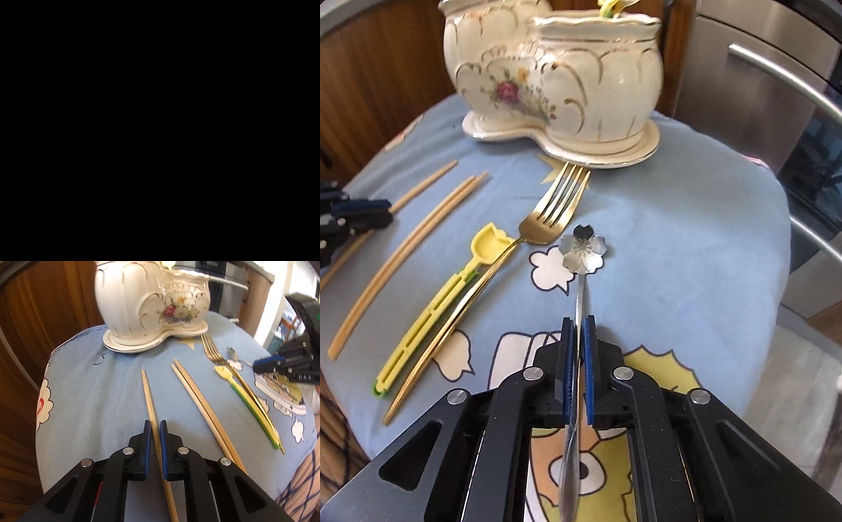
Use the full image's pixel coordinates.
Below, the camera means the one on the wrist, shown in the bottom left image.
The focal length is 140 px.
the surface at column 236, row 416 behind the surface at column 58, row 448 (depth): 3 cm
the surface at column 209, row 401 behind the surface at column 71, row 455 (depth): 5 cm
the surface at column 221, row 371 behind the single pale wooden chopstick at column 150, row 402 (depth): 3 cm
